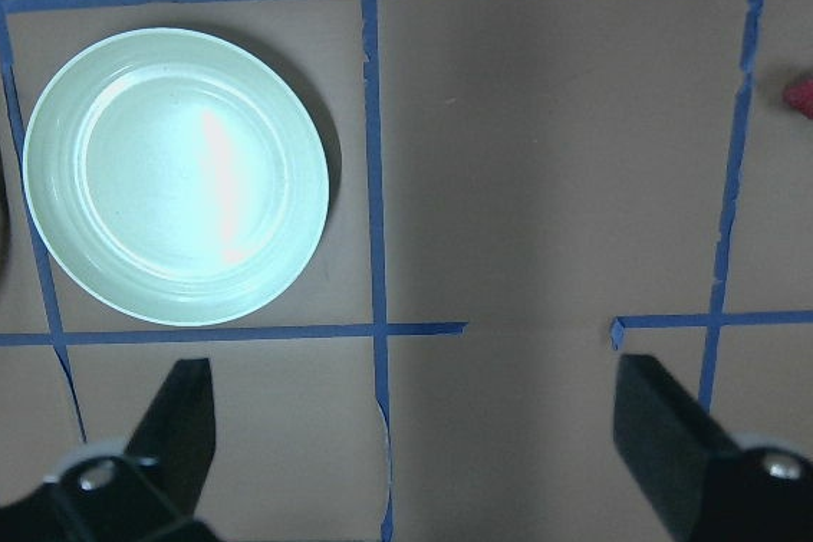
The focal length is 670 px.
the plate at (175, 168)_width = 19.8 centimeters
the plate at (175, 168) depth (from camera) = 45.1 centimeters
